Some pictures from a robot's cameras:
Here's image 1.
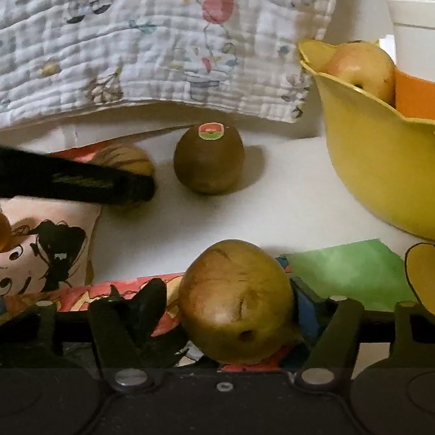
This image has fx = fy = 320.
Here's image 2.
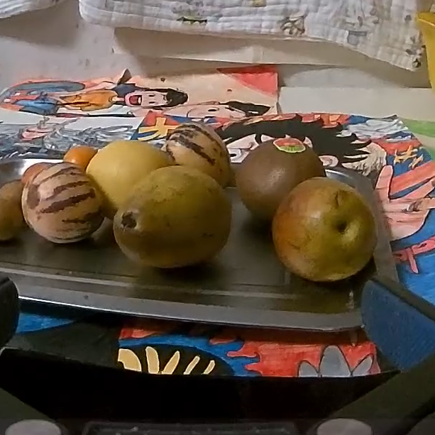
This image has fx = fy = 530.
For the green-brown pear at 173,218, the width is 6.1 cm.
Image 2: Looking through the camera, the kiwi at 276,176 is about 31.1 cm away.
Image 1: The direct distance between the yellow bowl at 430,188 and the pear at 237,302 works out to 12.0 cm.
